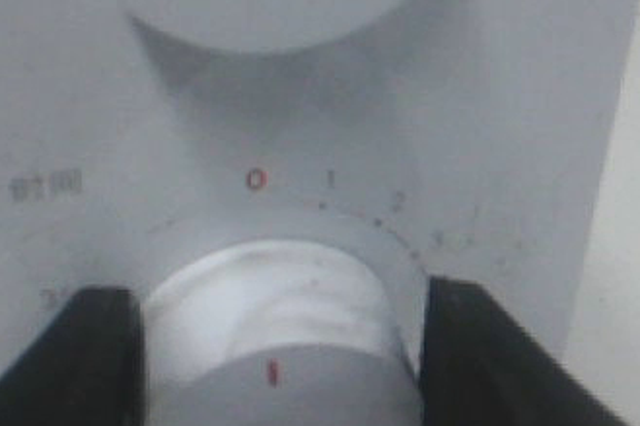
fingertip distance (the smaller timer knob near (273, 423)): 0.008 metres.
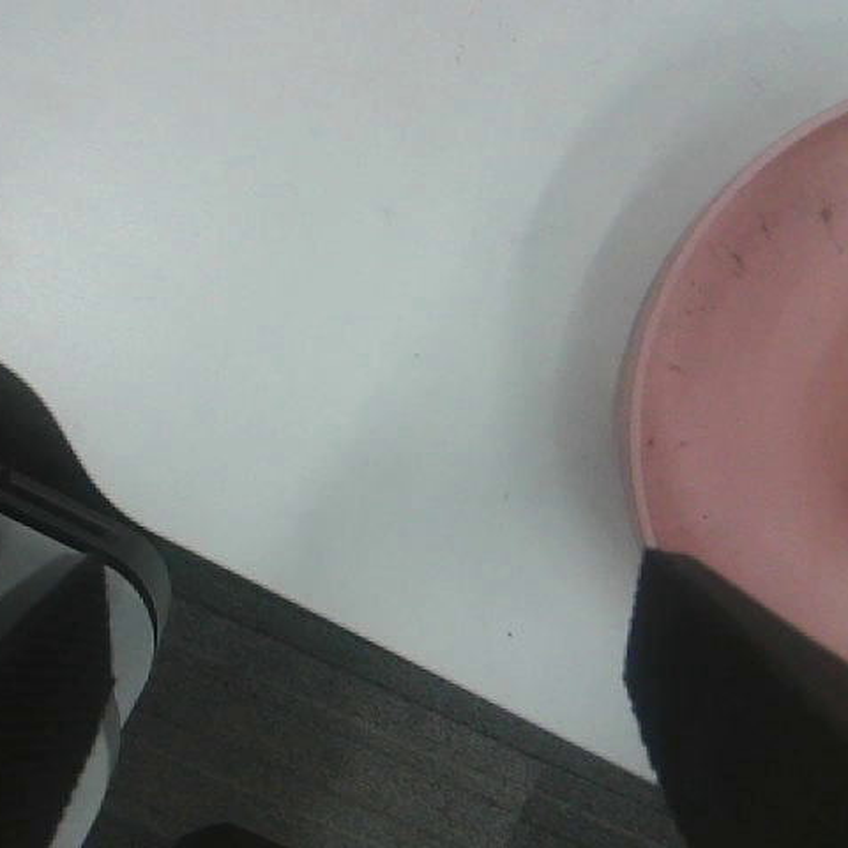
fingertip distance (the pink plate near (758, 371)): 0.197 metres.
